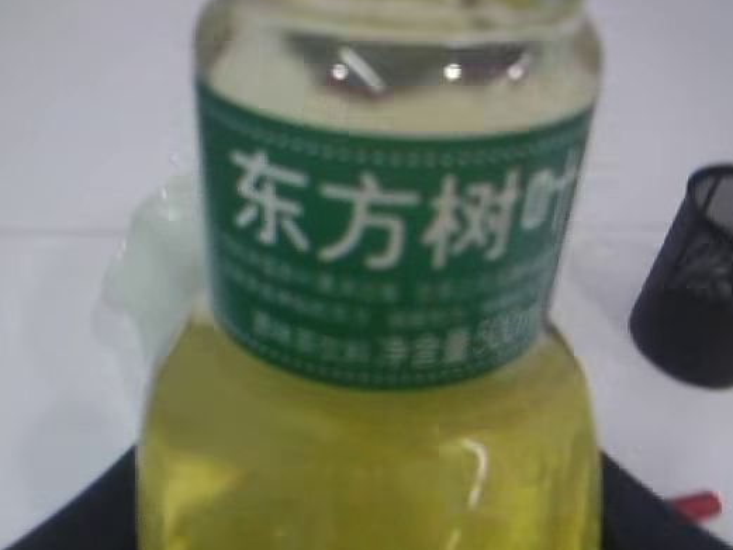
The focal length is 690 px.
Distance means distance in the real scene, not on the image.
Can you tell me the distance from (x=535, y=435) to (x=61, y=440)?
323 mm

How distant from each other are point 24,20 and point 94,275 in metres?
0.418

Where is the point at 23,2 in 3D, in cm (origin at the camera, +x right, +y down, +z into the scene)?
(-37.7, -30.0, 75.5)

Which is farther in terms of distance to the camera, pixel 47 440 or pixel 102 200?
pixel 102 200

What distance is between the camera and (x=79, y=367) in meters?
0.397

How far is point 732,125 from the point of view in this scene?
2.217ft

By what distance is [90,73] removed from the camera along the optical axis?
2.134 ft

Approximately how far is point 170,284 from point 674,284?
0.298 metres

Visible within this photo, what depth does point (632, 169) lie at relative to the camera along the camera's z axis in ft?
1.983

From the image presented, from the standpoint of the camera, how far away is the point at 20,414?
14.60 inches

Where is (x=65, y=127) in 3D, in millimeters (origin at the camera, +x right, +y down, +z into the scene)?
(-254, -125, 581)

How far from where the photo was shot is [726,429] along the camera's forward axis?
15.94 inches

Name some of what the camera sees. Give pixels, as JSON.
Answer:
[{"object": "bottle", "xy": [383, 373]}]

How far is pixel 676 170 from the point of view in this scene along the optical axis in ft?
2.001

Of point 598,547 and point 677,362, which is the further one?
point 677,362

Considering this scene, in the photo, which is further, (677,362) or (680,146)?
(680,146)

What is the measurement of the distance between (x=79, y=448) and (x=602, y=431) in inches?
11.17

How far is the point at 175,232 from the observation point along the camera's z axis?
429mm
